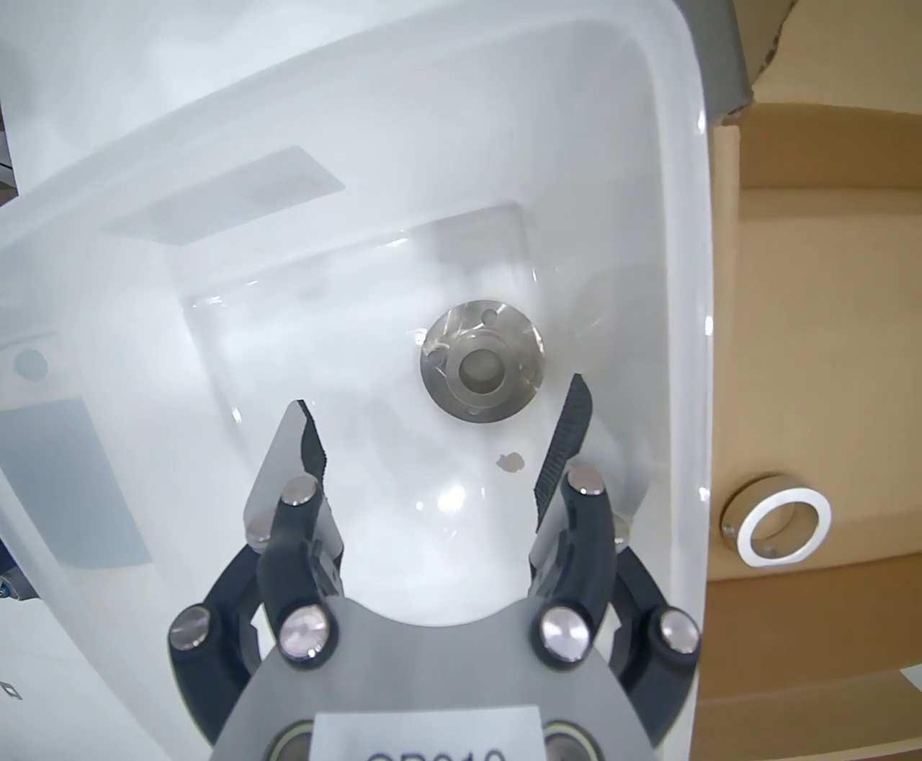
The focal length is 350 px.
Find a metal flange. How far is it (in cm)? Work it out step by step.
Pixel: (482, 367)
Edges: (420, 361), (544, 361)
Size in the image = 544 - 420 = 124 px
True size ≈ 6.1 cm
Distance from the camera = focal length · true size / size in the image = 350 · 6.1 / 124 = 17.2 cm
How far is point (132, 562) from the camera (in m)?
0.235
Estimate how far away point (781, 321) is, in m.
0.152
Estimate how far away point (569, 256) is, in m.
0.151
